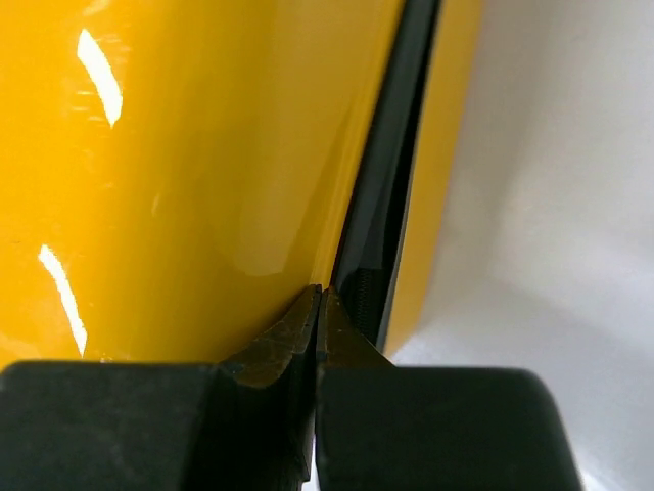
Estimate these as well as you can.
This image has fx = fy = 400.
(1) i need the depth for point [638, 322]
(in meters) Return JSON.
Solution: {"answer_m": 0.226}
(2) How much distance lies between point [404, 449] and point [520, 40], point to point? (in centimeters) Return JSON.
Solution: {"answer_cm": 28.5}
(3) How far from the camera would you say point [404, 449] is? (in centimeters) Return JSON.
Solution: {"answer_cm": 2.9}
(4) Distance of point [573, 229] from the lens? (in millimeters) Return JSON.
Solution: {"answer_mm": 241}
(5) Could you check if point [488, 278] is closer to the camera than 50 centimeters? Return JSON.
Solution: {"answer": true}
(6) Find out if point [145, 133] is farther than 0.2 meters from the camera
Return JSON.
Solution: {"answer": false}
